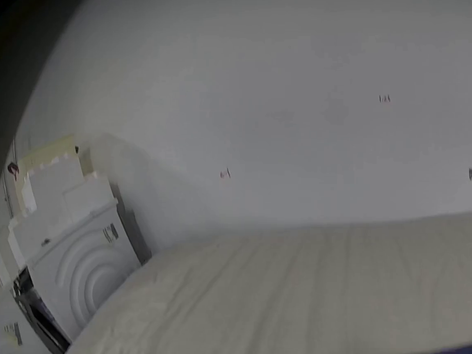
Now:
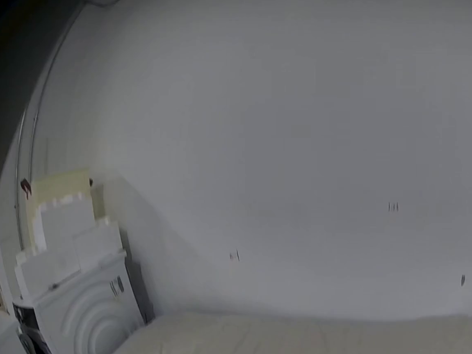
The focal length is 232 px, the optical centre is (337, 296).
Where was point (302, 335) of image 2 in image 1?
[301, 237]
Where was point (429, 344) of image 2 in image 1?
[441, 233]
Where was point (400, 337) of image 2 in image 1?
[408, 229]
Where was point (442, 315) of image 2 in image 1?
[452, 214]
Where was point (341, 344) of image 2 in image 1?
[344, 238]
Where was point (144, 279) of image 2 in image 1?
[138, 225]
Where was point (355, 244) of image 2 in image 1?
[349, 139]
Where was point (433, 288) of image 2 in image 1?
[439, 183]
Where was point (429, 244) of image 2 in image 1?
[428, 135]
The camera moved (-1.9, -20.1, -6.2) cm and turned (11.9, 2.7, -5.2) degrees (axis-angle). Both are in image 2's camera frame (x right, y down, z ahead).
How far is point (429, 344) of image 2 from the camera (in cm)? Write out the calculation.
In image 1: (441, 233)
Lens distortion: too large to triangulate
Depth: about 79.5 cm
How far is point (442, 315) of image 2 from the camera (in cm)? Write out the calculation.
In image 1: (452, 214)
Lens distortion: too large to triangulate
Depth: about 98.8 cm
